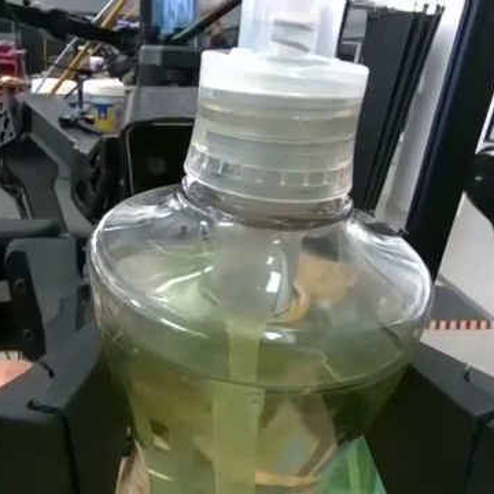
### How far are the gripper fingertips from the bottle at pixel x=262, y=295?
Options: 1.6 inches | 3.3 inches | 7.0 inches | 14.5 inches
1.6 inches

